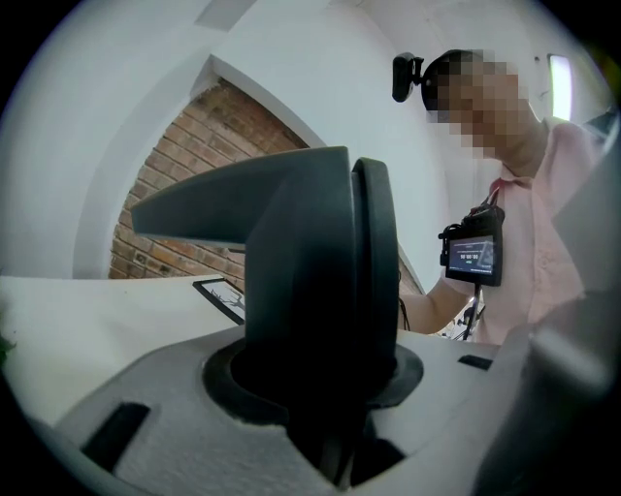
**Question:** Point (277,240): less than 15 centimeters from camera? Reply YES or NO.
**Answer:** YES.

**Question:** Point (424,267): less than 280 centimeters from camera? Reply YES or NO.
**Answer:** YES.

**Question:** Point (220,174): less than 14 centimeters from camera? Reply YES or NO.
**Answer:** YES.

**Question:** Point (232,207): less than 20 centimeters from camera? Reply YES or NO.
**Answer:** YES.

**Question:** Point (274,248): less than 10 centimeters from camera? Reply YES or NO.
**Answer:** YES.

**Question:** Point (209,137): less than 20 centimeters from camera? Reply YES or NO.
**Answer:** NO.

